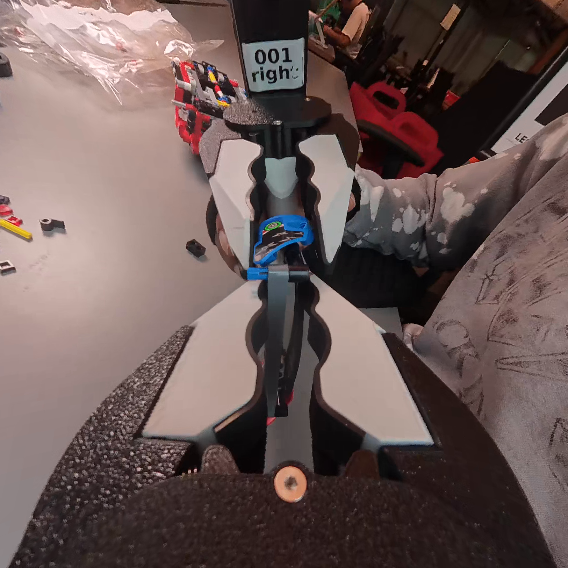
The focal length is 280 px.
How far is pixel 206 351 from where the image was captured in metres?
0.086

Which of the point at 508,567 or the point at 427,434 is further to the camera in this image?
the point at 427,434

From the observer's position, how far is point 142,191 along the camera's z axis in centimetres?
31.4

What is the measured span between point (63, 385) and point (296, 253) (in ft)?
0.531

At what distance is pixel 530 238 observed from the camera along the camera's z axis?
9.59 inches

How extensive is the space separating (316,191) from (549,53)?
21.026 ft

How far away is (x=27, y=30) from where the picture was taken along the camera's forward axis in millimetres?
405

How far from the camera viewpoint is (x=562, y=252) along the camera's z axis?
8.33 inches

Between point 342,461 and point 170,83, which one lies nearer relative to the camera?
point 342,461

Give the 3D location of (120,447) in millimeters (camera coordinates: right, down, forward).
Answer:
(-35, 36, 59)

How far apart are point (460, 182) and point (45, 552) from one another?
41.8 cm

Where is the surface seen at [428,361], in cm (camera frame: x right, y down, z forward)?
(15.4, 8.4, 29.0)

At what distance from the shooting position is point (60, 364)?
0.570 feet

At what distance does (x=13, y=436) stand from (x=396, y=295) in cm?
35.2

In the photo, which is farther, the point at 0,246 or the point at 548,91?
the point at 548,91

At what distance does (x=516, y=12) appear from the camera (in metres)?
4.213

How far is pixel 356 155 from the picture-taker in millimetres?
161

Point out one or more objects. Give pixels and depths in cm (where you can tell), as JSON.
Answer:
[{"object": "blue pin", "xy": [256, 275], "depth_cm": 11.3}, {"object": "red toy vehicle", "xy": [204, 101], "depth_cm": 36.1}, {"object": "grey table", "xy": [62, 330], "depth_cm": 18.8}, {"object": "crumpled clear bag", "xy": [91, 32]}, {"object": "long grey beam", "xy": [277, 330], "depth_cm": 11.6}, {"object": "blue panel", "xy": [281, 239], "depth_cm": 12.0}]
